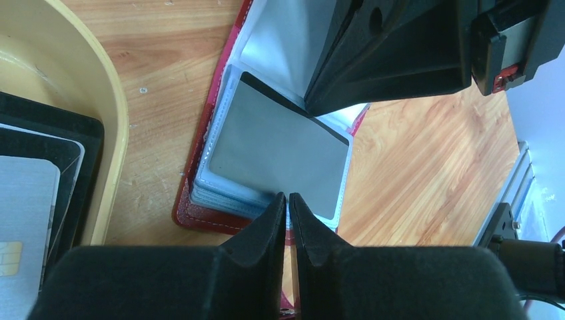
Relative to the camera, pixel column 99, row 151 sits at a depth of 3.7 in.
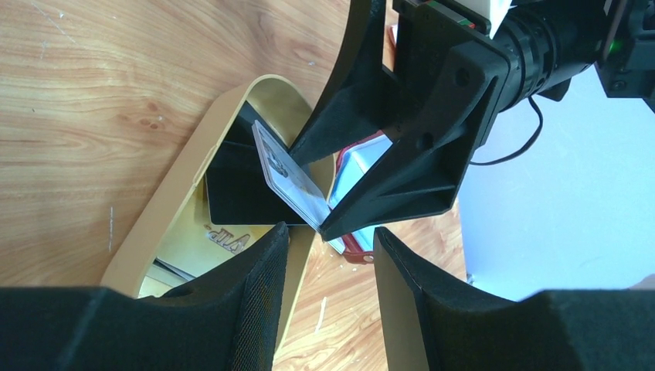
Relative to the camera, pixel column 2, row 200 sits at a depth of 5.4 in.
